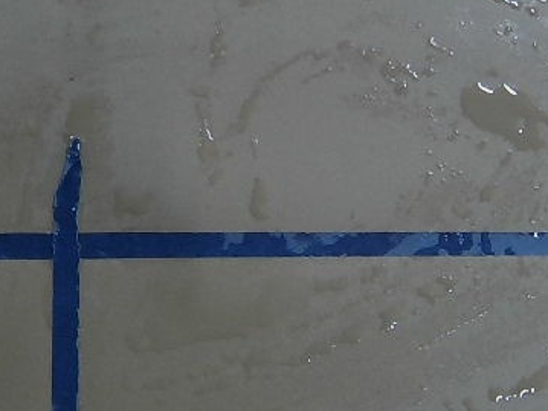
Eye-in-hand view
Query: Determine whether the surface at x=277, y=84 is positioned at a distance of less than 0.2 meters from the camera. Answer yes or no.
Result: no
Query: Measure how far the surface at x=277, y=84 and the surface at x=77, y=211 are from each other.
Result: 0.093 meters
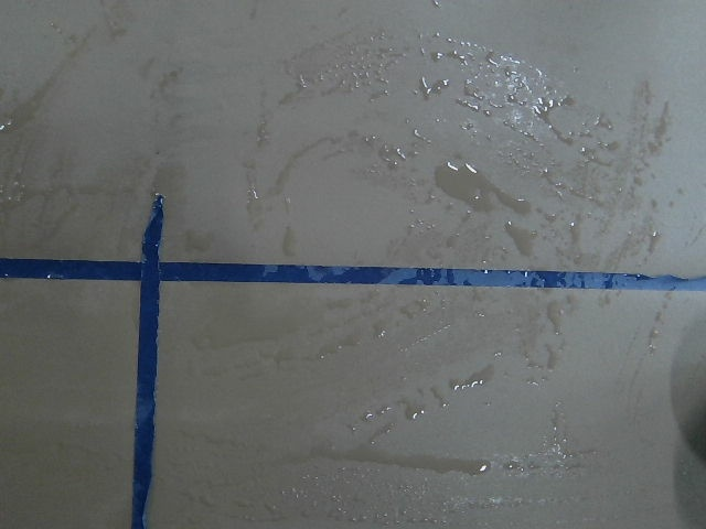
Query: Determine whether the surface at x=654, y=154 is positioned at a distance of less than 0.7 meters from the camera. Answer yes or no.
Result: yes
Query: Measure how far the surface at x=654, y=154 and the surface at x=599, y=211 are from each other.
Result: 0.055 meters
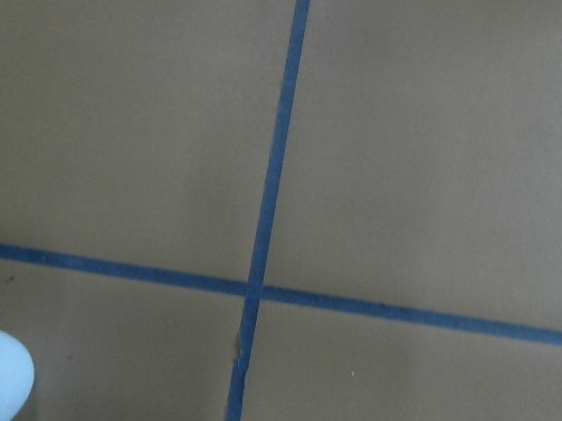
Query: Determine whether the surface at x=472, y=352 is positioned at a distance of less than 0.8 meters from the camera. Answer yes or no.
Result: yes
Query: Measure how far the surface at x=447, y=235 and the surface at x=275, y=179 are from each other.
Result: 0.127 meters
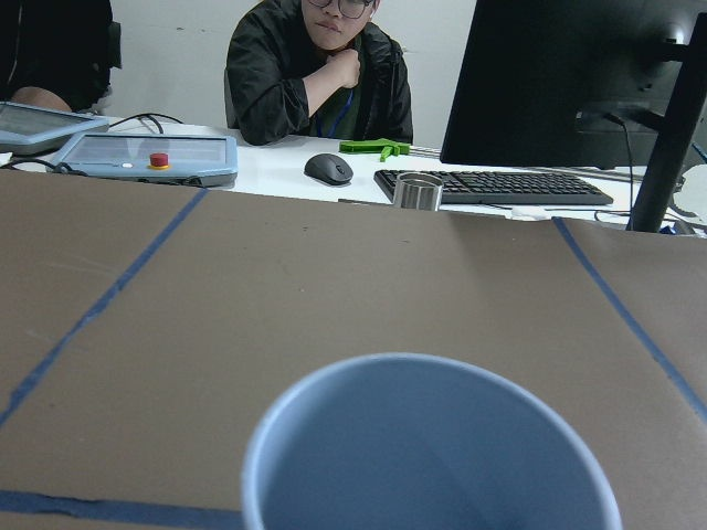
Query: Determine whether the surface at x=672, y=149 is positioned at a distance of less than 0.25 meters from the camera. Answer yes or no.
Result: no
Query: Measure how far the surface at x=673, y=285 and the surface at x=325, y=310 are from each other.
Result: 0.333 meters
